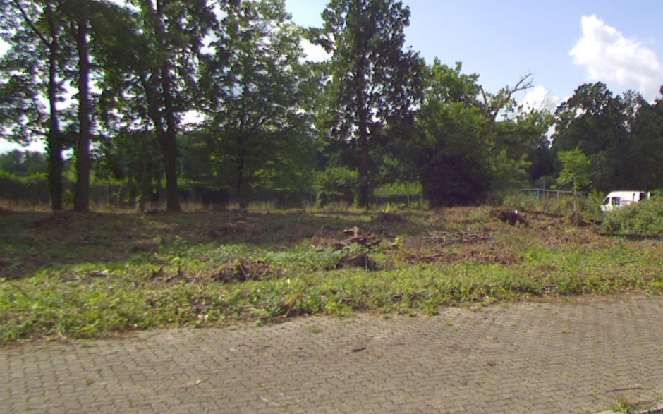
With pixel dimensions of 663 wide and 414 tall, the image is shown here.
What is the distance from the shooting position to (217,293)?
925cm

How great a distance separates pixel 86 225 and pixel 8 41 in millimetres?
19073

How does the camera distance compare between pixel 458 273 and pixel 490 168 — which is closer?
pixel 458 273

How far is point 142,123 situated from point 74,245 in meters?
24.5

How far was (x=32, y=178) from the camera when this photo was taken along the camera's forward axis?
47.2 m

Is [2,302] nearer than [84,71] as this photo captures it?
Yes

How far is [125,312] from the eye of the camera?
27.5 feet

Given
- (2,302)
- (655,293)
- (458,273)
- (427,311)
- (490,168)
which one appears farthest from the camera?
(490,168)

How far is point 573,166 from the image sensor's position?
4434cm

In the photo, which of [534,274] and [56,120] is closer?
[534,274]

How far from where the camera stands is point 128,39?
47.2 meters

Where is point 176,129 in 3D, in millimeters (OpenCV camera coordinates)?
(-9446, -4625, 44379)

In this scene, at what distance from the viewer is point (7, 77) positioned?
41828mm

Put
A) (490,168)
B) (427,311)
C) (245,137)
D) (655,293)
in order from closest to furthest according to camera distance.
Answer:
(427,311) < (655,293) < (245,137) < (490,168)

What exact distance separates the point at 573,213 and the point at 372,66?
30306 millimetres

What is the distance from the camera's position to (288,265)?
566 inches

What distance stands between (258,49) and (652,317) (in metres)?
42.3

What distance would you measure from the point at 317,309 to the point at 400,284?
5.49 ft

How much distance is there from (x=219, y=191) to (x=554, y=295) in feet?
158

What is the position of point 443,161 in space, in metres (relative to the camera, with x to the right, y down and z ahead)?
(10.36, -4.00, 63.73)

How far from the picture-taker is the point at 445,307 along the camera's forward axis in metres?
9.61

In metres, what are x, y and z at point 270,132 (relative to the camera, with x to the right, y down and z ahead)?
(-4.26, -5.08, 50.68)

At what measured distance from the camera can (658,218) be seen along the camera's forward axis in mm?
33366
